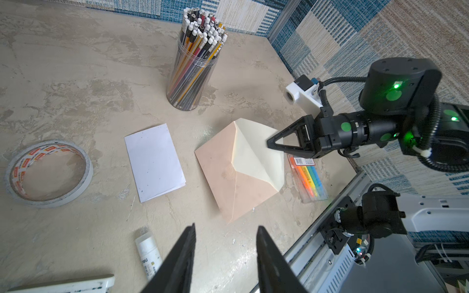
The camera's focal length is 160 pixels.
(1) Please find the distance between the tape roll at x=43, y=149 and the gripper's fingertips. [mm] No need to be exact. Tell me briefly.
Solution: 320 mm in a straight line.
(2) Check the distance from my fingertips to the envelope at x=243, y=170. [mm] No need to be exact. Tell me briefly.
Solution: 218 mm away.
